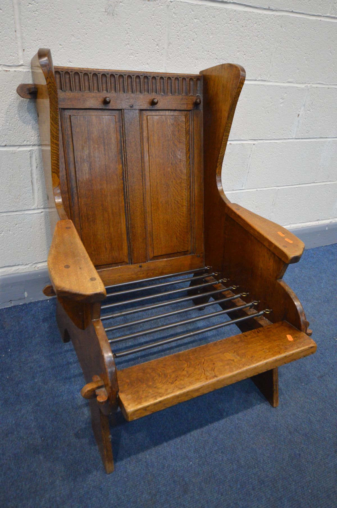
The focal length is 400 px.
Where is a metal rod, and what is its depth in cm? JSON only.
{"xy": [185, 336], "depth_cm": 139.5}
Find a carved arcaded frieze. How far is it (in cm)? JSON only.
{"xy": [126, 82], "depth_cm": 149.1}
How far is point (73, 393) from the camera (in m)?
1.51
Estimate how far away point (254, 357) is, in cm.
121.4
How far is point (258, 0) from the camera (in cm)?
183.0
